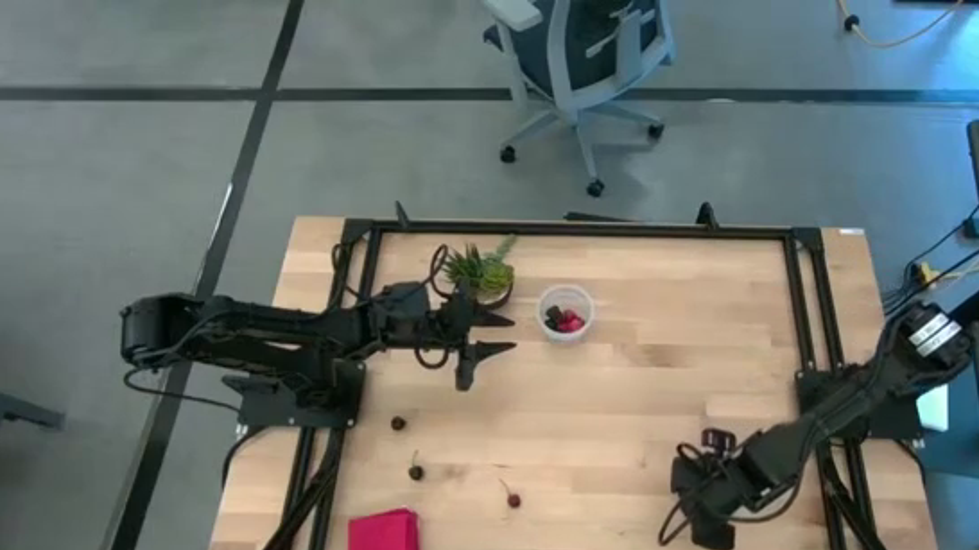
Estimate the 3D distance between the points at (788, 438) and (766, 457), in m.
0.038
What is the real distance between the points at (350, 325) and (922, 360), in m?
0.767
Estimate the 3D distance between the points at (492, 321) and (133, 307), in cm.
47.7
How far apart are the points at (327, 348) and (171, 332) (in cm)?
18.9
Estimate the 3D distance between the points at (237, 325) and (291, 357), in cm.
17.1
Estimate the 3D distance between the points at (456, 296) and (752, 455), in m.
0.474
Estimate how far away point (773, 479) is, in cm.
73.1
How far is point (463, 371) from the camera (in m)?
0.866
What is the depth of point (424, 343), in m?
0.883
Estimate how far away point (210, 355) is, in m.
0.771
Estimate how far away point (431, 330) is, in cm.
87.7
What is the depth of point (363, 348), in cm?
83.2
